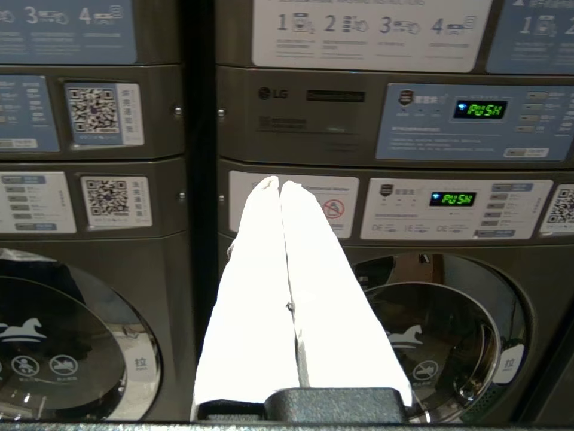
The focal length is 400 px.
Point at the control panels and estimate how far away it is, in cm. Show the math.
Pixel: (483, 122)
Edges: (484, 161), (485, 85)
Size in pixels = √((485 − 484)² + (161 − 85)²) = 76 px
Physical size ≈ 10.8 cm
Distance from the camera = focal length × physical size / size in pixels = 400 × 10.8 / 76 = 56.8 cm
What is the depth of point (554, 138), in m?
0.557
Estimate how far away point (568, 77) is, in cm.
51.7
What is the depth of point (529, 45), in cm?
49.7
